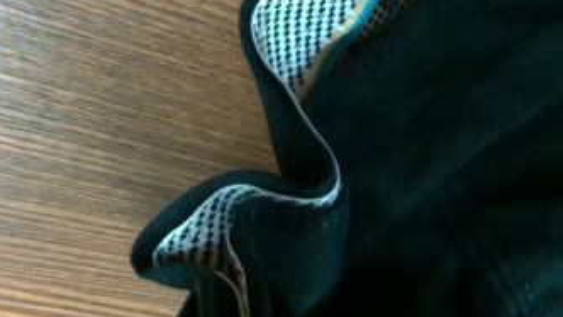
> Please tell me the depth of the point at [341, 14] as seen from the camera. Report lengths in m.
Roughly 0.098 m.
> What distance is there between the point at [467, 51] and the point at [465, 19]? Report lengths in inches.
Roughly 0.3 in in a straight line.
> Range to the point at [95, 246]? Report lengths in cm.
13.9 cm or so.
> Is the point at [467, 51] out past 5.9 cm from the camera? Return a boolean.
True
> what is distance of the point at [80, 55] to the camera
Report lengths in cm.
Around 10.2 cm.
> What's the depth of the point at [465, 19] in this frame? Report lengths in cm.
The point at [465, 19] sits about 10.4 cm away.
